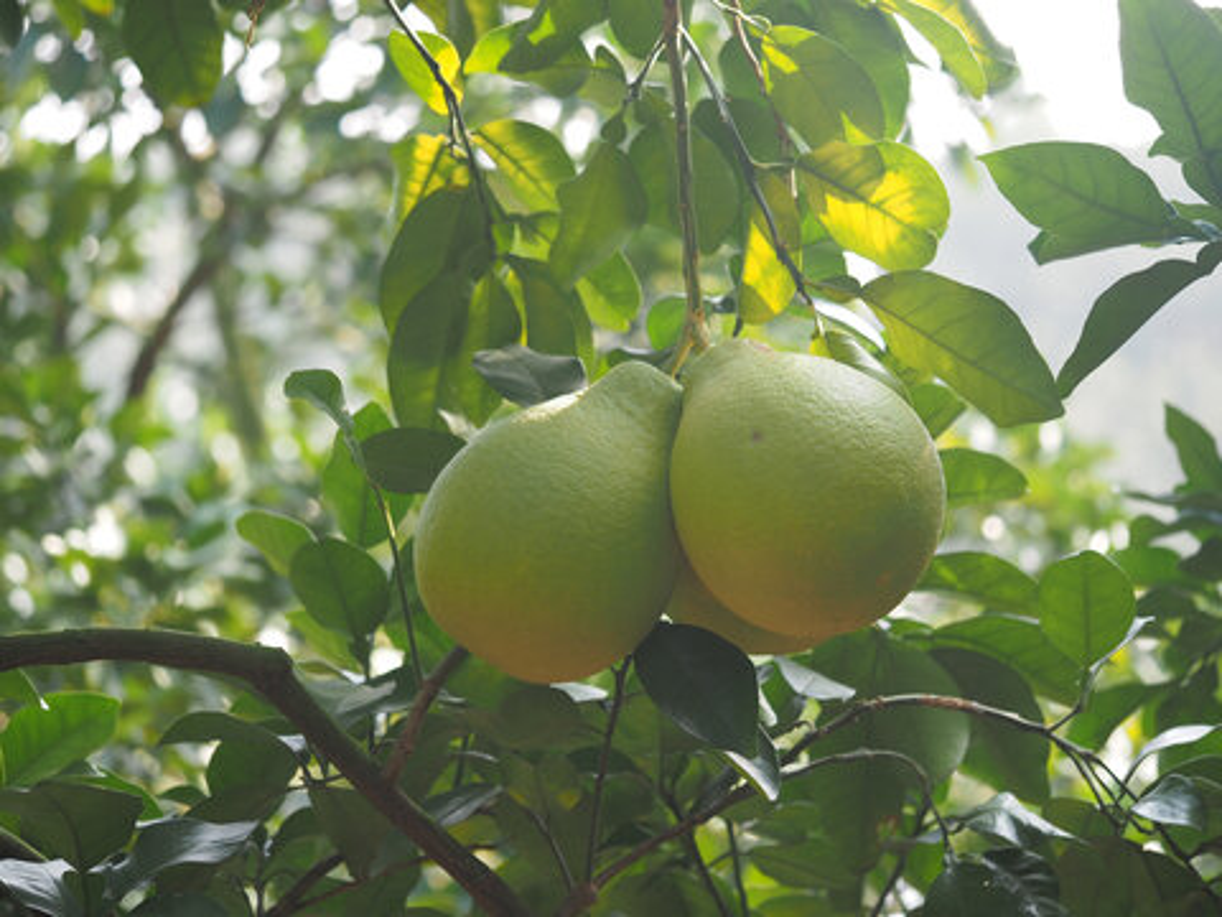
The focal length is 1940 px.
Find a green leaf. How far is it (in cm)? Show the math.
Pixel: (966, 345)
Endpoints: (871, 281), (1060, 413)
Size in the image = √((1060 - 871)² + (413 - 281)²) = 231 px
True size ≈ 11.6 cm
Depth = focal length · true size / size in the image = 1940 · 11.6 / 231 = 97.4 cm
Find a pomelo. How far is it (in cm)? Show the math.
Pixel: (556, 531)
Endpoints: (482, 658), (650, 368)
Size in the image = √((650 - 482)² + (658 - 368)²) = 335 px
True size ≈ 14.9 cm
Depth = focal length · true size / size in the image = 1940 · 14.9 / 335 = 86.3 cm
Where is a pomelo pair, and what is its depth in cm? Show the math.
Pixel: (670, 500)
Endpoints: (416, 561), (940, 469)
Size in the image = √((940 - 416)² + (561 - 469)²) = 532 px
True size ≈ 23.7 cm
Depth = focal length · true size / size in the image = 1940 · 23.7 / 532 = 86.4 cm
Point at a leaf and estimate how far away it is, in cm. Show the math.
Pixel: (1080, 197)
Endpoints: (981, 159), (1179, 227)
Size in the image = √((1179 - 981)² + (227 - 159)²) = 209 px
True size ≈ 10.5 cm
Depth = focal length · true size / size in the image = 1940 · 10.5 / 209 = 97.5 cm
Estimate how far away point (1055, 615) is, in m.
1.03
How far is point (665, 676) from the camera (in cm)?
88.7
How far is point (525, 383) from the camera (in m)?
0.96
